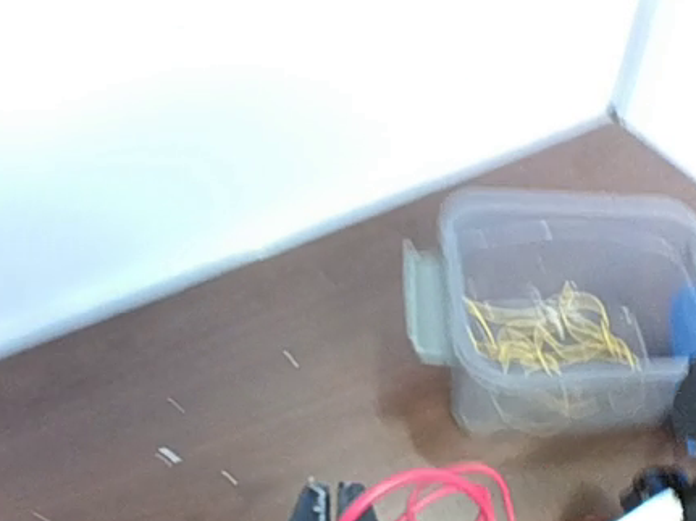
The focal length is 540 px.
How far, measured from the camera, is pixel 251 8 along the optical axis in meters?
0.414

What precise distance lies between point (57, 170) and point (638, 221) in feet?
1.666

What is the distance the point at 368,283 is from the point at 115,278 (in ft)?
0.859

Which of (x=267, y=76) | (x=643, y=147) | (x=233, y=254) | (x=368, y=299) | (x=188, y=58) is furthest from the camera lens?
(x=643, y=147)

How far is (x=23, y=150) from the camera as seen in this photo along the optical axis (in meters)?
0.390

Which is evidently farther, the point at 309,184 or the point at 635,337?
the point at 309,184

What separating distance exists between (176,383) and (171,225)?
16.1cm

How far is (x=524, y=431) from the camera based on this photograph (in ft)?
1.418

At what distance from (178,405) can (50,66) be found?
30.2 cm

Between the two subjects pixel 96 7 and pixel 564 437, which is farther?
pixel 564 437

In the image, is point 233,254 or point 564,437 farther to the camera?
point 233,254

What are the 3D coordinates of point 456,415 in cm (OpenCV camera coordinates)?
(8.8, 12.7, 42.7)

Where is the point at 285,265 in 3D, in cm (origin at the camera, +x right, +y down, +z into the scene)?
(-6.5, 0.5, 55.7)

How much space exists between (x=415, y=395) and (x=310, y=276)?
0.165 m

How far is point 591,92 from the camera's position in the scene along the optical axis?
75.1 cm

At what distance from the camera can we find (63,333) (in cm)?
49.6

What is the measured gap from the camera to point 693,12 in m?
0.606

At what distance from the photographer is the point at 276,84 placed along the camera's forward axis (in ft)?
1.574

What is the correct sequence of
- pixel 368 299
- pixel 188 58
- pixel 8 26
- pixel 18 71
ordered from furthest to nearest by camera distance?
pixel 368 299 → pixel 188 58 → pixel 18 71 → pixel 8 26

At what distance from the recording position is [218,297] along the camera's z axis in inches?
20.79

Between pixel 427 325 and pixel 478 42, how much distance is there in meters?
0.360

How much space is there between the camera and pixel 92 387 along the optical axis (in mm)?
457

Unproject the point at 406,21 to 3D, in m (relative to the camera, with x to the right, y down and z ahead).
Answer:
(0.059, -0.237, 0.503)
